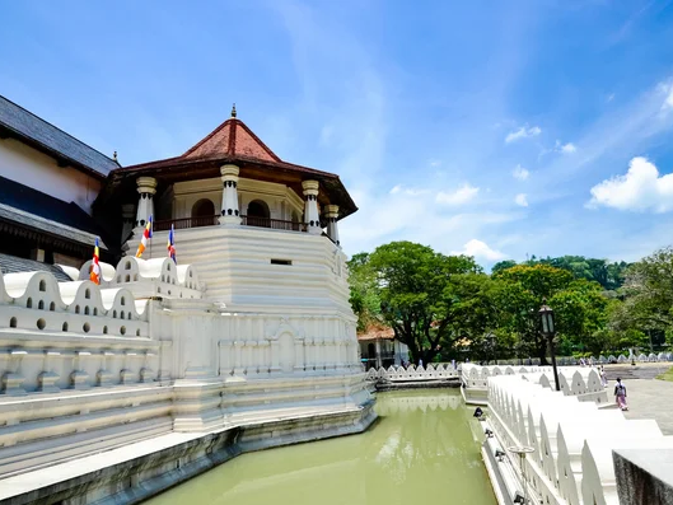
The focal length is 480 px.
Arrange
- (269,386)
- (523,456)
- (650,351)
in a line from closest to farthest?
(523,456) < (269,386) < (650,351)

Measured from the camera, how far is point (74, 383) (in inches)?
347

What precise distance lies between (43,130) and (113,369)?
12.8 m

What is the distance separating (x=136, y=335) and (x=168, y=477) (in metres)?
3.15

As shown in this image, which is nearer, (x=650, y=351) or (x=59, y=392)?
(x=59, y=392)

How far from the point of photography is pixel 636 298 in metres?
42.5

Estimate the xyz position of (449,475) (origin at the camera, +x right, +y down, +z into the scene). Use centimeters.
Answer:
(238, 468, 1012)

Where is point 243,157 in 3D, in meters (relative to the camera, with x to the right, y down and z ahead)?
(-2.96, -3.05, 15.50)

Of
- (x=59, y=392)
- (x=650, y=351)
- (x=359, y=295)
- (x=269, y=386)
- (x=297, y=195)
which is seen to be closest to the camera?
(x=59, y=392)

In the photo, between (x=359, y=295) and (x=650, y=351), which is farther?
(x=650, y=351)

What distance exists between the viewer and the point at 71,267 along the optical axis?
1466 centimetres

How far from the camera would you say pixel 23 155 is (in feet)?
52.8

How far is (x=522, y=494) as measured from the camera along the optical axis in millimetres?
6128

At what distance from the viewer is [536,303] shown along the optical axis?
39658 millimetres

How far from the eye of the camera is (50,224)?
1437 cm

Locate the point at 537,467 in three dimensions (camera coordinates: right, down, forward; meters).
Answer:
(2.37, 2.54, 5.67)

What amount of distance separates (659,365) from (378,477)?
38611 mm

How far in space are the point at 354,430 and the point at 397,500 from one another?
6.81 meters

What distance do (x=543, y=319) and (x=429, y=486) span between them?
18.4 ft

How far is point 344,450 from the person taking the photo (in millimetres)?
12944

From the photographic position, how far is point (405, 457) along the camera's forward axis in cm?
1217

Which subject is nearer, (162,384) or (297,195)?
(162,384)

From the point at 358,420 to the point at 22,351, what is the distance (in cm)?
1042
